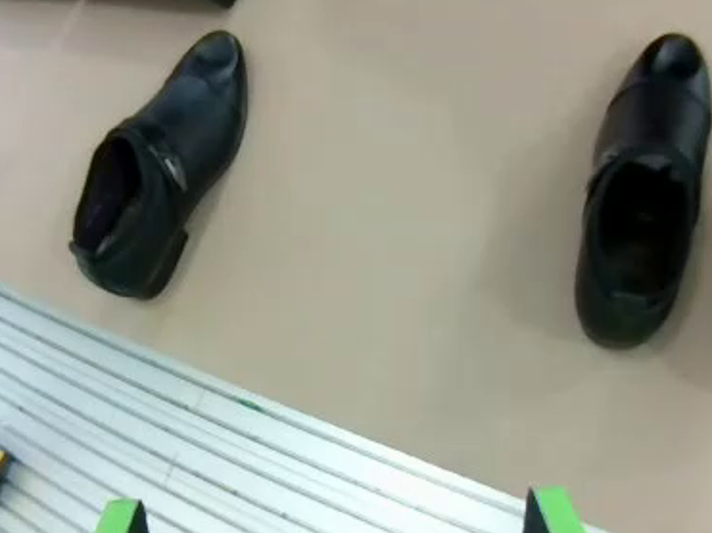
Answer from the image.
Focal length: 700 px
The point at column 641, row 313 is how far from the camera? 42.0 cm
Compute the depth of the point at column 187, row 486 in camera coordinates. 70.0 cm
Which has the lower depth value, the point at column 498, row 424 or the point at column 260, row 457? The point at column 498, row 424
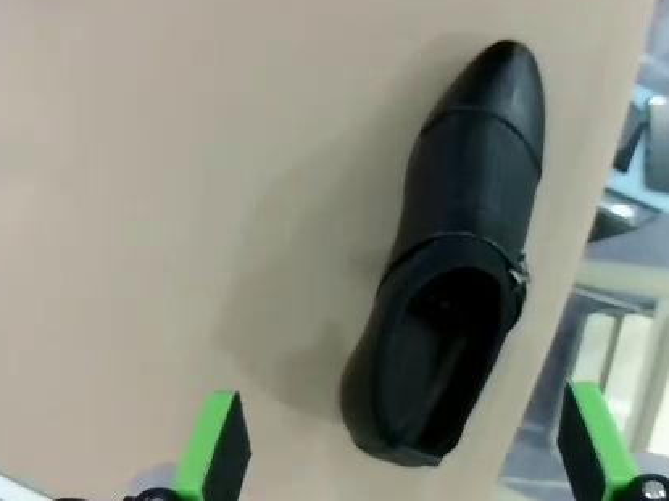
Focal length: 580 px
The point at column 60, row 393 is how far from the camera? 34.8 cm
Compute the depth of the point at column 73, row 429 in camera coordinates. 34.9 cm
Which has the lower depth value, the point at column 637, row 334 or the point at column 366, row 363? The point at column 366, row 363
